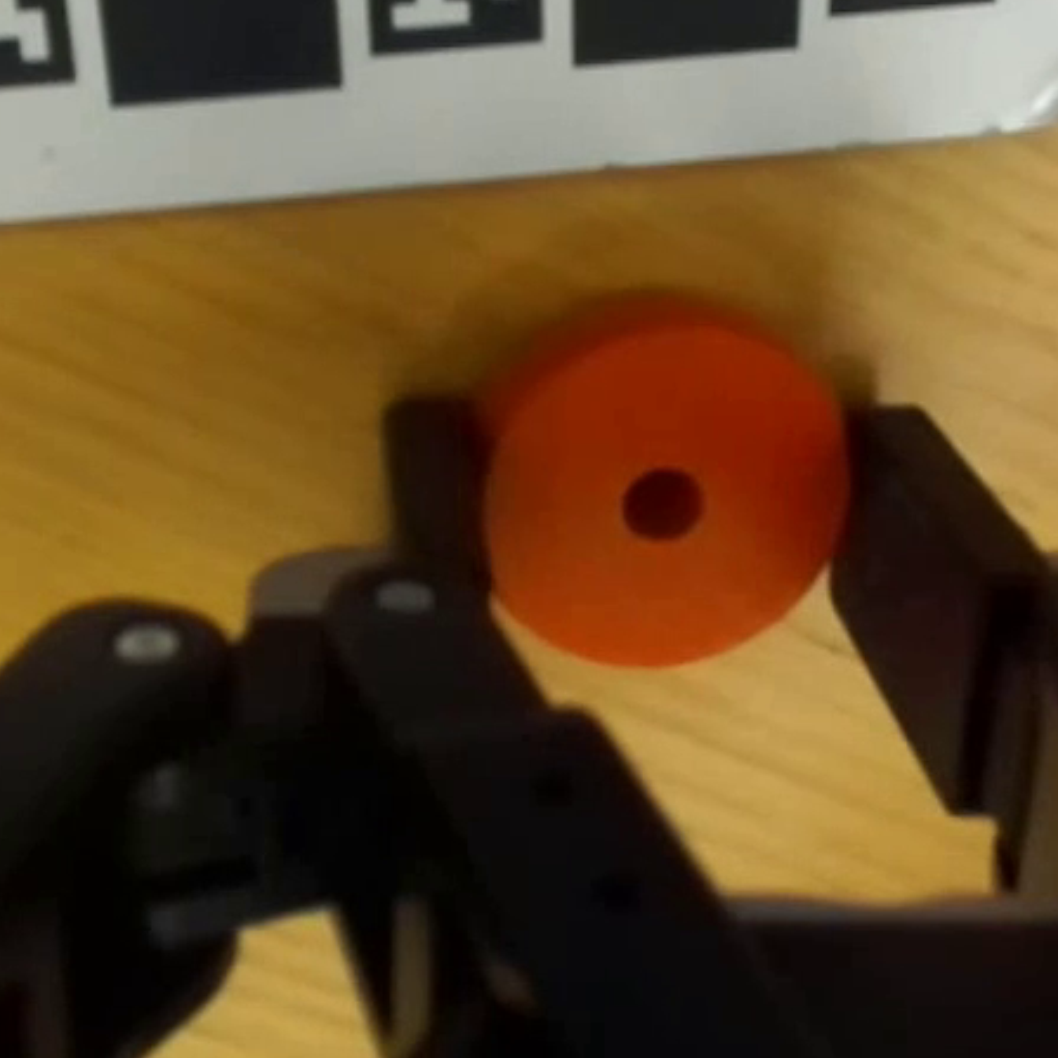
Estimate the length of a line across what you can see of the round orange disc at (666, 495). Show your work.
Real size ≈ 3.7 cm
Opposite edges: (655, 293), (676, 667)
Size in pixels = √((676 - 655)² + (667 - 293)²) = 375 px
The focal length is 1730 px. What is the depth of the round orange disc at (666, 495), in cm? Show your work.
Depth = focal length · real size / size in pixels = 1730 · 3.7 / 375 = 17.1 cm
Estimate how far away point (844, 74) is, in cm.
15.3
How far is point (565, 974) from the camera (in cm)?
8.2
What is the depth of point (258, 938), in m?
0.19
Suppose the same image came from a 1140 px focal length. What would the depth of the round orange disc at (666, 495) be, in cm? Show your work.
Depth = focal length · real size / size in pixels = 1140 · 3.7 / 375 = 11.2 cm
